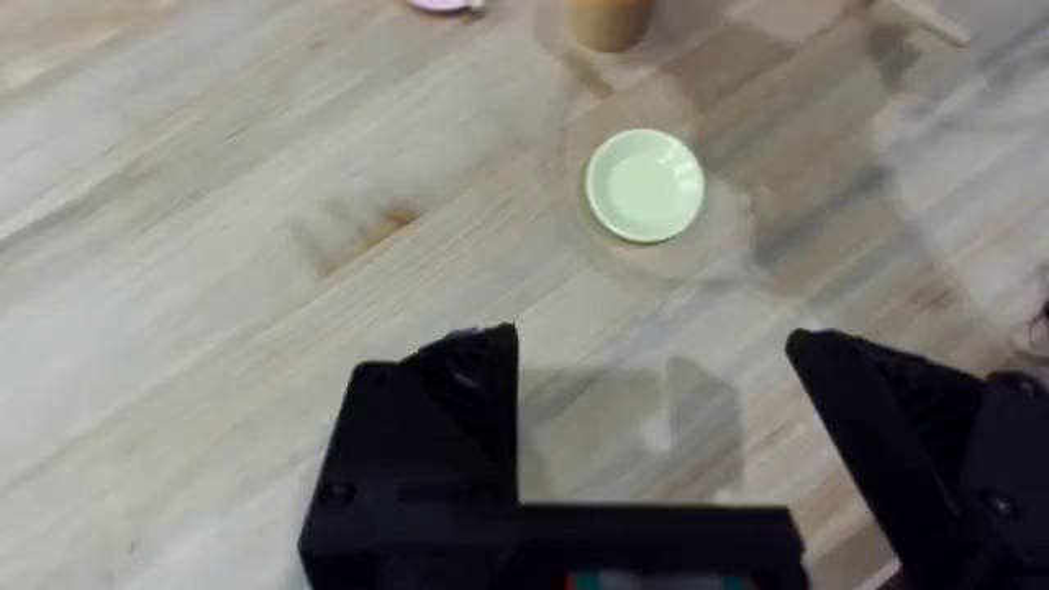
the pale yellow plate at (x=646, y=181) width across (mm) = 80
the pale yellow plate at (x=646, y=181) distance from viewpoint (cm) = 40.8
